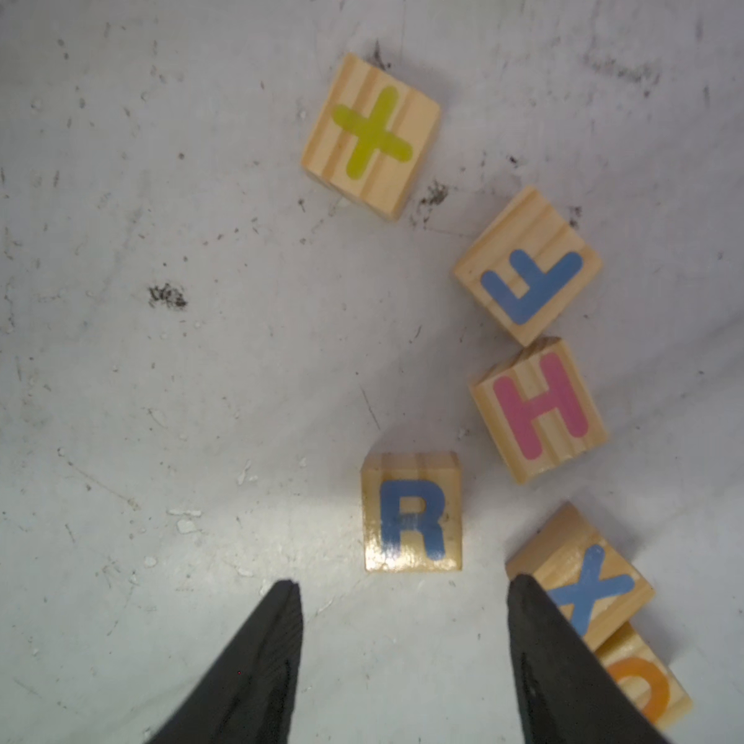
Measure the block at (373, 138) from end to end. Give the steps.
Actual span ≈ 3.0 cm
Edges: (319, 114), (421, 160)
Span in the image = √((421 - 319)² + (160 - 114)²) = 112 px
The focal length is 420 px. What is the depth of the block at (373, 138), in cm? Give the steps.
Depth = focal length · actual span / span in the image = 420 · 3.0 / 112 = 11.2 cm
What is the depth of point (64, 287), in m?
0.14
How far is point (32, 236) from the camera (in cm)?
13.4
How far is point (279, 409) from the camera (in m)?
0.14
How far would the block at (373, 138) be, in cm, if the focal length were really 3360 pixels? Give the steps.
Depth = focal length · actual span / span in the image = 3360 · 3.0 / 112 = 90.0 cm
